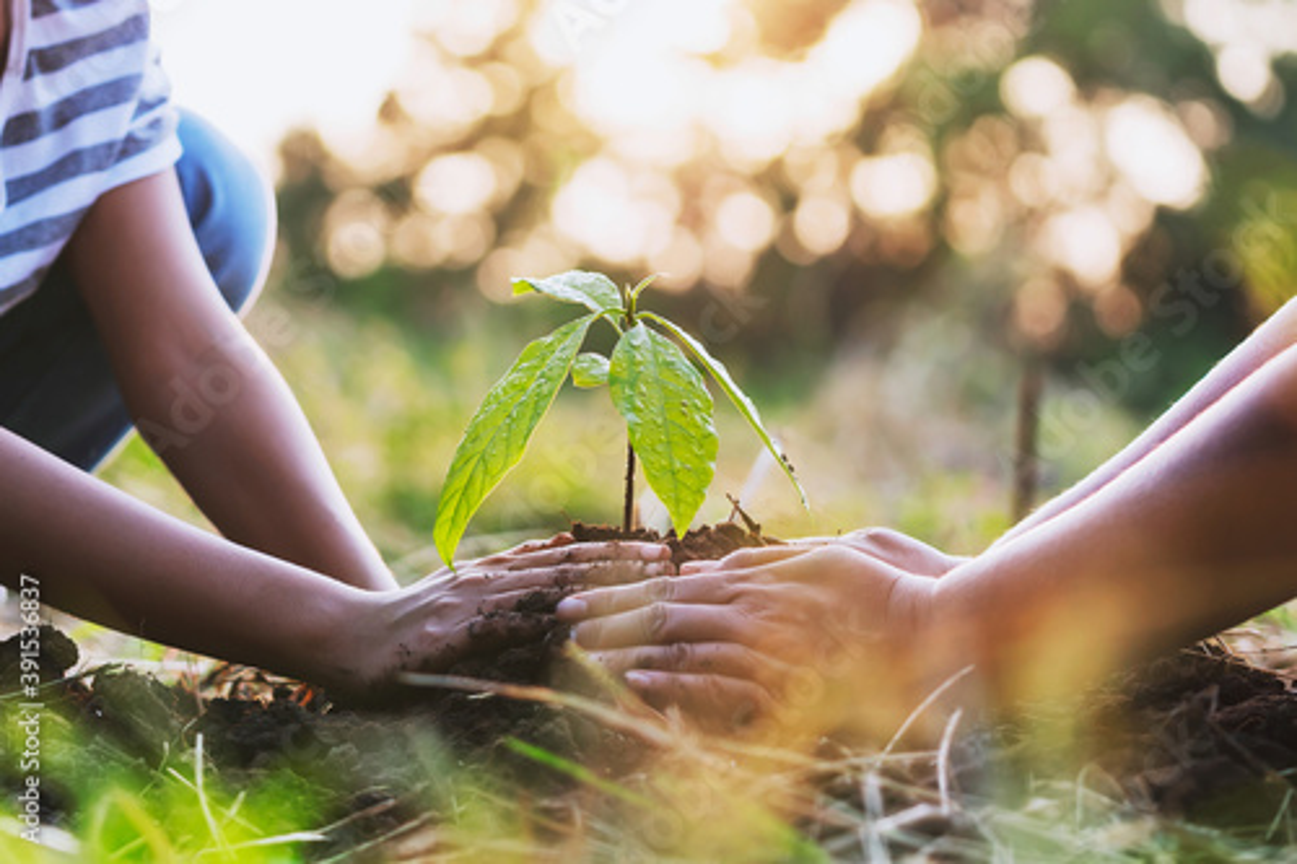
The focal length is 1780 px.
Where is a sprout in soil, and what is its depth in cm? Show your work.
Pixel: (634, 393)
Opposite edges: (460, 442), (730, 377)
Size in the image = sqrt((730 - 460)**2 + (442 - 377)**2) = 278 px
True size ~ 13.8 cm
Depth = focal length * true size / size in the image = 1780 * 13.8 / 278 = 88.4 cm
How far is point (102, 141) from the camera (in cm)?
109.1
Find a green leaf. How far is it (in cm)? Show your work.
Pixel: (504, 429)
Opposite edges: (437, 548), (587, 315)
Size in the image = sqrt((587 - 437)**2 + (548 - 315)**2) = 277 px
True size ~ 13.7 cm
Depth = focal length * true size / size in the image = 1780 * 13.7 / 277 = 88.0 cm
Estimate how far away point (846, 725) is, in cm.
86.7
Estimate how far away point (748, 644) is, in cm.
87.1
